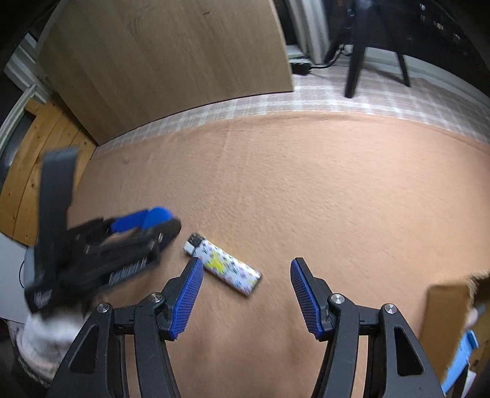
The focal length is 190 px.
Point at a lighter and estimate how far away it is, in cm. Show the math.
Position in the image: (224, 263)
Opposite edges: (214, 275), (228, 253)
Span in pixels = sqrt((228 - 214)^2 + (275 - 253)^2) = 26 px
Real span ≈ 2.4 cm
Depth = focal length * real span / span in pixels = 190 * 2.4 / 26 = 17.5 cm
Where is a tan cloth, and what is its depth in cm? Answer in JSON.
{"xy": [306, 184], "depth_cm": 17.3}
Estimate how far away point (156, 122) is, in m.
0.323
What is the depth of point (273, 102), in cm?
23.4
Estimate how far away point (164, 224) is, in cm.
18.2
